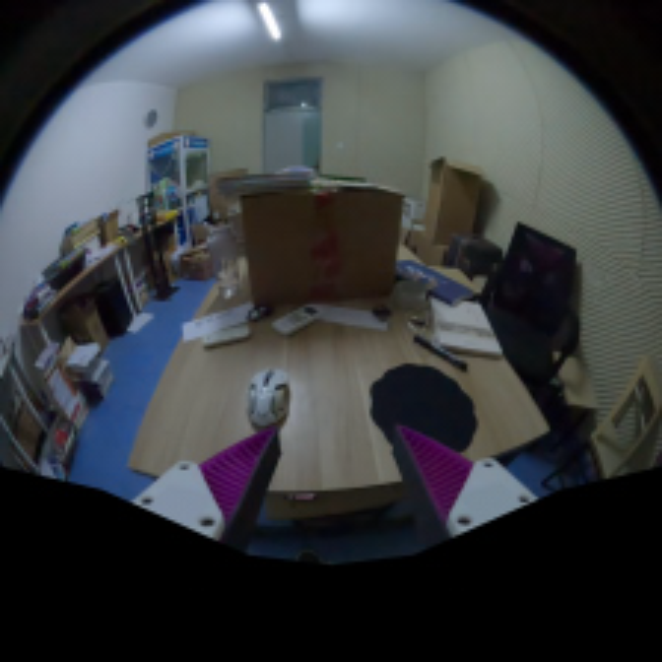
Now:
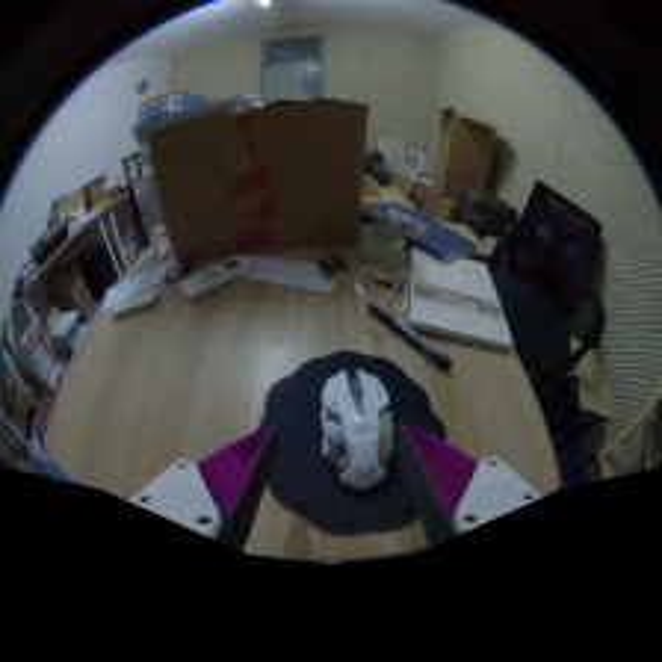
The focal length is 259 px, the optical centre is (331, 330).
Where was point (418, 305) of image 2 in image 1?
[443, 335]
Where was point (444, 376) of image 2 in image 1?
[464, 373]
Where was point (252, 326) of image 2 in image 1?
[343, 352]
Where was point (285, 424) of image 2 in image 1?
[386, 404]
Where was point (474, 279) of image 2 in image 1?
[473, 315]
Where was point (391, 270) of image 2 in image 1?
[421, 314]
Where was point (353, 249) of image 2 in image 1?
[391, 300]
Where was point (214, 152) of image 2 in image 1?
[298, 223]
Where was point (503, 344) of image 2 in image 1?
[496, 353]
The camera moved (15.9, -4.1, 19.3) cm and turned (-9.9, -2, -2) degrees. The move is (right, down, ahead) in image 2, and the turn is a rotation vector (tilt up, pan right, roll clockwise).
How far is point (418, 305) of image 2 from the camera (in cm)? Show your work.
Match in image 1: (443, 335)
Lens distortion: too large to triangulate
Depth ≈ 37.1 cm
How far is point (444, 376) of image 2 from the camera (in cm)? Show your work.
Match in image 1: (464, 373)
Lens distortion: too large to triangulate
Depth ≈ 30.3 cm
